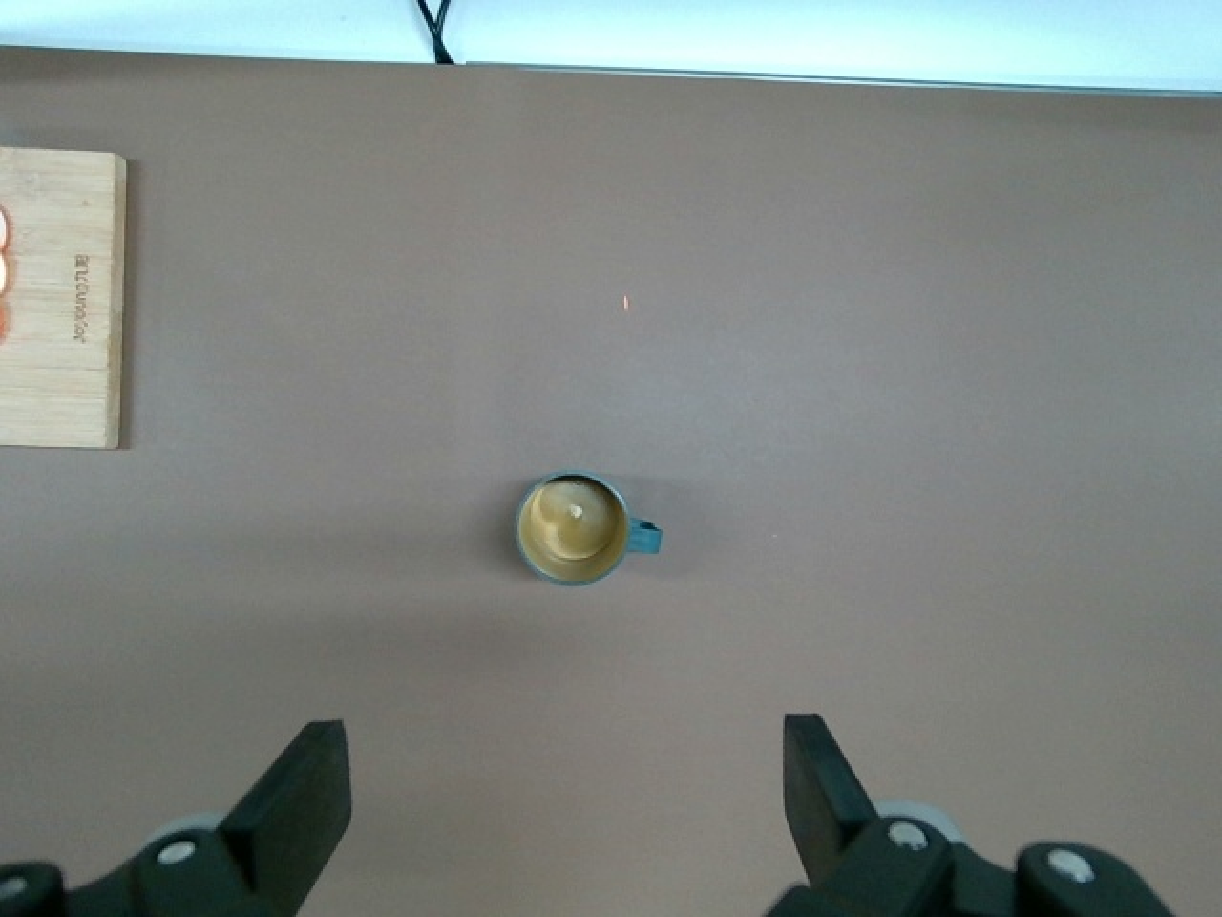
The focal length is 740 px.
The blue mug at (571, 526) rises six centimetres from the work surface.
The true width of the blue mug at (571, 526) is nine centimetres.
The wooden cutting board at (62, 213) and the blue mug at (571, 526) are forty-eight centimetres apart.
